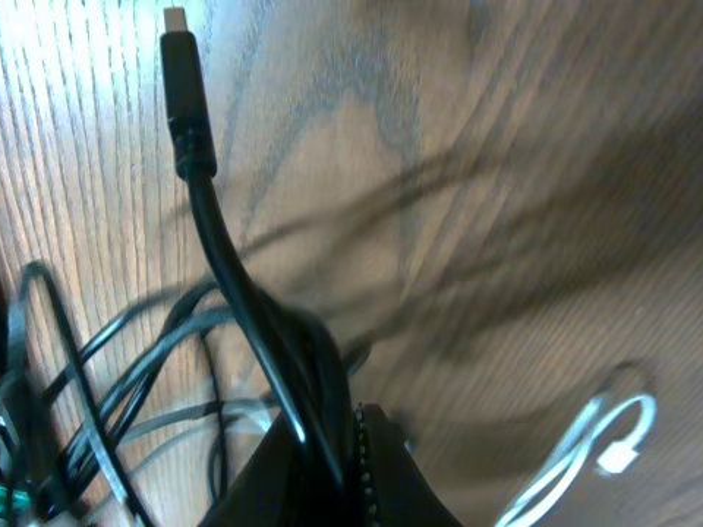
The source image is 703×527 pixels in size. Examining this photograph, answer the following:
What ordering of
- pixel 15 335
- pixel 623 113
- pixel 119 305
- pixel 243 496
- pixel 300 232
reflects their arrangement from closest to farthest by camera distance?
pixel 243 496
pixel 623 113
pixel 300 232
pixel 119 305
pixel 15 335

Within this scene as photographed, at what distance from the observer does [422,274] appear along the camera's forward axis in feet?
0.673

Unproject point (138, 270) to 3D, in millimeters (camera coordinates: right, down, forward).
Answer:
(-102, 3, 223)

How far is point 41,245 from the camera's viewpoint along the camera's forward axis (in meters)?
0.221

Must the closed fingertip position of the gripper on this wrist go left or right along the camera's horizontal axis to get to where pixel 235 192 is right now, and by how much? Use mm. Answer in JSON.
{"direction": "left", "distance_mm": 43}

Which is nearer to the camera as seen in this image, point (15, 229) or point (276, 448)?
point (276, 448)

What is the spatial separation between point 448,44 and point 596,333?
14.0 cm

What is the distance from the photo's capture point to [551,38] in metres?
0.147

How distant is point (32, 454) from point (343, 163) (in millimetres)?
305

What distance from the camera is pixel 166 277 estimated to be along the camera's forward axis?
22.3 centimetres

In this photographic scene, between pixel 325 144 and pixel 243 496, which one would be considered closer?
pixel 243 496

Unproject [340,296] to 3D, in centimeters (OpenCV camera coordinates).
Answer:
(-0.5, 1.5, 21.7)

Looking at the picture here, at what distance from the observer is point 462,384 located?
24.2 centimetres

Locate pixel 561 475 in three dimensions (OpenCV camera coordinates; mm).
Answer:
(121, 122, 277)

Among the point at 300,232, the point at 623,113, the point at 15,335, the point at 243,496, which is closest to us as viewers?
the point at 243,496

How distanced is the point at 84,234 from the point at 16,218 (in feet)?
0.108

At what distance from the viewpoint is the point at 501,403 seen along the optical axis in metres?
0.247

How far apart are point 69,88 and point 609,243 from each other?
0.701 feet

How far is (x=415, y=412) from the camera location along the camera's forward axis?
0.259 m

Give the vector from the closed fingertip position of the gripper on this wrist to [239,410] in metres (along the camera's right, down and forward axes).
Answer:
(-0.062, 0.053, 0.183)

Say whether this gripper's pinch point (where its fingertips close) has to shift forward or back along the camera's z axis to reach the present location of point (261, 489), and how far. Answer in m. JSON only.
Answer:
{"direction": "back", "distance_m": 0.033}

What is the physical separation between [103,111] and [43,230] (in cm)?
7.5

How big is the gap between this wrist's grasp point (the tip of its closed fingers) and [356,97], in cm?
11.4

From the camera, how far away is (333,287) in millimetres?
215

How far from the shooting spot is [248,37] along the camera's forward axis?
0.513 feet

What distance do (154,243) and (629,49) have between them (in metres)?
0.194
